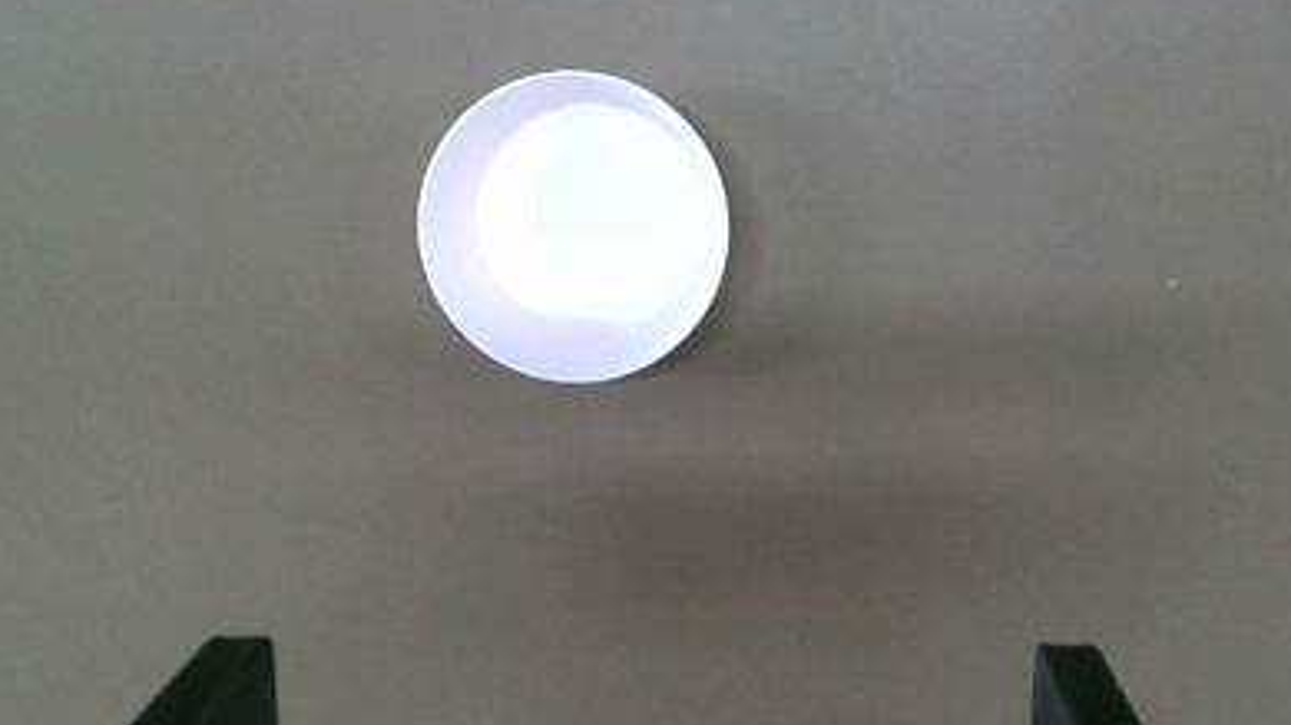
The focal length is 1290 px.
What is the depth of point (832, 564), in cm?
54.1
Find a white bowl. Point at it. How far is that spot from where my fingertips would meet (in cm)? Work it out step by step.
Where the fingertips would meet: at (661, 668), depth ~ 16.4 cm
White bowl: at (574, 220), depth ~ 53.4 cm
Forward = object depth - fingertip depth = 53.4 - 16.4 = 37.0 cm
Right of the fingertips ~ -5.9 cm
Down from the fingertips ~ -4.7 cm
Straight-line distance = sqrt(forward**2 + right**2 + down**2) = sqrt(37.0**2 + (-5.9)**2 + (-4.7)**2) = 37.8 cm
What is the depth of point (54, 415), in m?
0.555
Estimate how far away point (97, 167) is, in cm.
54.4
